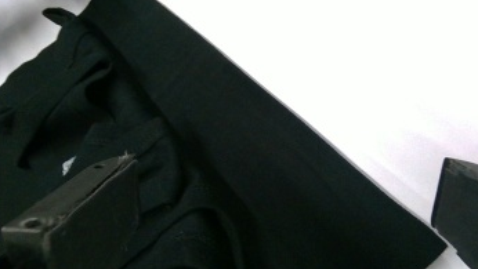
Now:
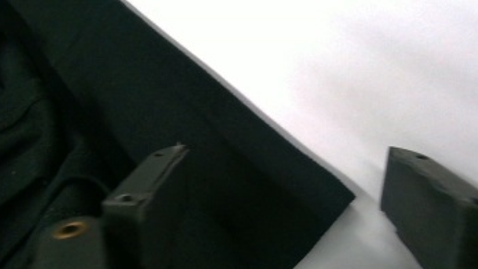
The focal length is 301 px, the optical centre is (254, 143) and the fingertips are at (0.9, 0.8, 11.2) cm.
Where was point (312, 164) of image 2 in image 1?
[406, 213]
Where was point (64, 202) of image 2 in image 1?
[191, 226]
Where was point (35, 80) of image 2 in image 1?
[159, 119]
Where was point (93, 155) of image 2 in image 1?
[210, 187]
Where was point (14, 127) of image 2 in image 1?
[142, 157]
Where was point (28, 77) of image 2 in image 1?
[151, 116]
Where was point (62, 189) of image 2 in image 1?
[187, 215]
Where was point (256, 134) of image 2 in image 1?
[354, 183]
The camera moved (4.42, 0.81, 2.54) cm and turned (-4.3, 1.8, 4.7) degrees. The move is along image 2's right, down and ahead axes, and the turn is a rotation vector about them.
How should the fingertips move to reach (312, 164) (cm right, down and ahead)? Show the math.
Match in image 1: (406, 213)
Lens distortion: small
Without the rotation = (406, 213) rotated by (4.3, -1.8, -4.7) degrees = (397, 177)
Disparity in x = 397 - 312 = 85 px
Pixels from centre = 397 - 254 = 143 px
Depth = (focal length * move right - pixels from centre * move ahead) / disparity = (301 * 4.42 - 143 * 2.54) / 85 = (1330.42 - 363.22) / 85 = 967.2 / 85 = 11.4 cm
Right of the camera = (x - centre x) * depth / focal length = (312 - 254) * 11.4 / 301 = 2.2 cm
Down from the camera = (y - centre y) * depth / focal length = (164 - 143) * 11.4 / 301 = 0.8 cm
From the fingertips = (right, down, depth) - fingertips = (2.2, 0.8, 11.4) - (0.9, 0.8, 11.2) = (1.3, 0.0, 0.2) cm
Between the fingers? yes
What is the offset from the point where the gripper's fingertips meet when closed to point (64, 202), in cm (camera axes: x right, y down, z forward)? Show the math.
Match in image 1: (191, 226)
Lens distortion: small
Without the rotation = (191, 226) rotated by (4.3, -1.8, -4.7) degrees = (188, 208)
Disparity in x = 188 - 64 = 124 px
Pixels from centre = 188 - 254 = -66 px
Depth = (focal length * move right - pixels from centre * move ahead) / disparity = (301 * 4.42 - (-66) * 2.54) / 124 = (1330.42 - (-167.64)) / 124 = 1498.06 / 124 = 12.1 cm
Right of the camera = (x - centre x) * depth / focal length = (64 - 254) * 12.1 / 301 = -7.6 cm
Down from the camera = (y - centre y) * depth / focal length = (202 - 143) * 12.1 / 301 = 2.4 cm
From the fingertips = (right, down, depth) - fingertips = (-7.6, 2.4, 12.1) - (0.9, 0.8, 11.2) = (-8.5, 1.6, 0.9) cm
Between the fingers? no
